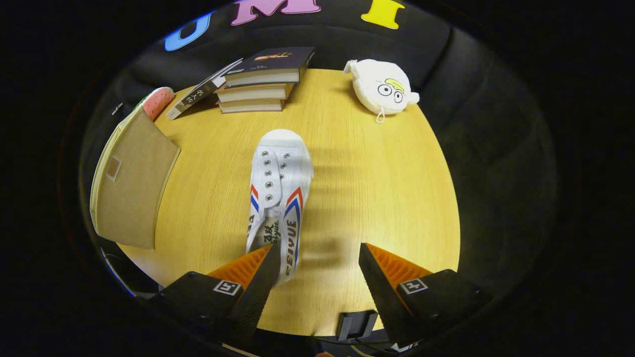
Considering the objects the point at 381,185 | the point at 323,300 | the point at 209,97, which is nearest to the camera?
the point at 323,300

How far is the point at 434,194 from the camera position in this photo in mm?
265

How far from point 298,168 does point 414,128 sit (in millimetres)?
331

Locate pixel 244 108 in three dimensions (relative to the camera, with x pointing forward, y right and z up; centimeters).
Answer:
(33.2, -17.6, 19.5)

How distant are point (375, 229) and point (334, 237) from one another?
0.214 ft

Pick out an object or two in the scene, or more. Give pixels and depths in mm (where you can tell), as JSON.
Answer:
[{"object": "white plush pouch", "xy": [382, 91], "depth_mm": 291}, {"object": "round wooden table", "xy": [377, 198], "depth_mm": 256}, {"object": "beige storage box", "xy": [130, 188]}, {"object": "white canvas shoe", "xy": [280, 193], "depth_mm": 200}]

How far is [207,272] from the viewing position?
0.178 metres

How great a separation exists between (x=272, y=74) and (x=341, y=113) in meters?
0.188

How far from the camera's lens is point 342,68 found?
0.557 m

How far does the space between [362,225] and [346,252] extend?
0.054 meters

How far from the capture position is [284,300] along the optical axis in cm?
17.1

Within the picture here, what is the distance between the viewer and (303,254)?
21.0 cm

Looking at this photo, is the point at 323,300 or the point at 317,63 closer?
the point at 323,300

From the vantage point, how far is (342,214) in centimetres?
24.2

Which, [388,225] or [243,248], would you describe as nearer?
[243,248]

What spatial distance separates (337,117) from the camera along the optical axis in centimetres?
34.7

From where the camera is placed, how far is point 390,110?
1.059ft

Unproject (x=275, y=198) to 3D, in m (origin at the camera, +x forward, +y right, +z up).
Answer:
(0.196, -0.052, -0.029)
